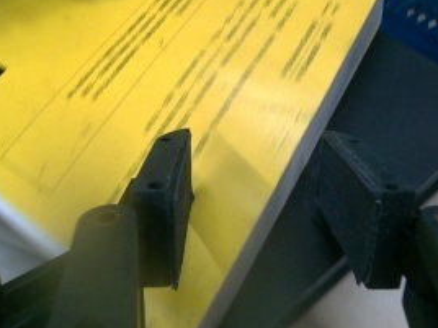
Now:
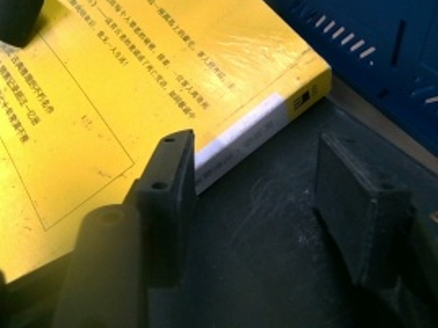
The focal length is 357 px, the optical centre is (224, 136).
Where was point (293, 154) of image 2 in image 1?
hidden
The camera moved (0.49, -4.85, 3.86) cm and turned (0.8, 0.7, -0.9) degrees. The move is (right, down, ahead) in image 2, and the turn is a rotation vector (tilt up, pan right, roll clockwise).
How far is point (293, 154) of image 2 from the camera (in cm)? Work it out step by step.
In image 1: hidden, so can't triangulate
Depth by eye ≈ 11.8 cm
